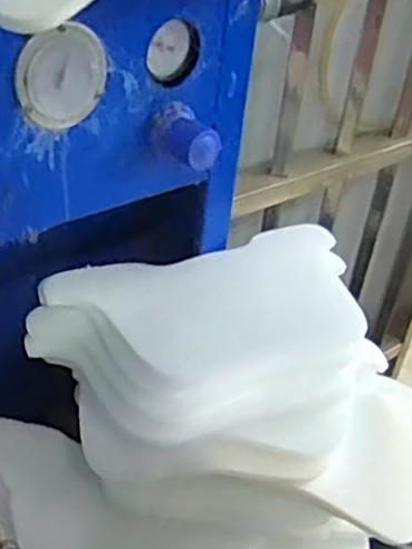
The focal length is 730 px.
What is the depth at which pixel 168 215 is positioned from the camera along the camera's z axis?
0.674 m

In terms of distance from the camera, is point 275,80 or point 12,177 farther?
point 275,80

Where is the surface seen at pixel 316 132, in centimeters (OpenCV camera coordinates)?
(12.6, -16.0, 86.4)

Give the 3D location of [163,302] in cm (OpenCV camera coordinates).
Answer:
(-3.1, 2.1, 52.6)

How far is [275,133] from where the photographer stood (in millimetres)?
802

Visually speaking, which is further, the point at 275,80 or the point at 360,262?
the point at 360,262

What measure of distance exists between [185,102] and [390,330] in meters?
0.770

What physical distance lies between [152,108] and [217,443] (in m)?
0.226

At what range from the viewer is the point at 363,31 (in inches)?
31.61

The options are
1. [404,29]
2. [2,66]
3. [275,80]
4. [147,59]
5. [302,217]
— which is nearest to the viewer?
[2,66]

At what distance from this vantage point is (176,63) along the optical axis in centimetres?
48.8

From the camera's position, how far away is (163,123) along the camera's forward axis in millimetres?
490

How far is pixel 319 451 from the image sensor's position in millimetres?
507

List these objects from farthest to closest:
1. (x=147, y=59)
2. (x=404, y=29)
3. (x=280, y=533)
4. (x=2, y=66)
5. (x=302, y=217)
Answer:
(x=302, y=217)
(x=404, y=29)
(x=280, y=533)
(x=147, y=59)
(x=2, y=66)

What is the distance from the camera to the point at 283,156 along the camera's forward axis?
2.681 feet

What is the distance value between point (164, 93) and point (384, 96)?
474mm

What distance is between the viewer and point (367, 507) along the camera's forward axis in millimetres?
506

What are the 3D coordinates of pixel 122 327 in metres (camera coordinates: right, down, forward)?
(-0.060, 0.038, 0.515)

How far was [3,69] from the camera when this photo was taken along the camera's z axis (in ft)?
1.326

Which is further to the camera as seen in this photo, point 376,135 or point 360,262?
point 360,262

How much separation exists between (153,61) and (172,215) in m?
0.206

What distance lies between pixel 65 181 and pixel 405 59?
1.803ft

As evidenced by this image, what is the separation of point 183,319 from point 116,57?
0.177 metres
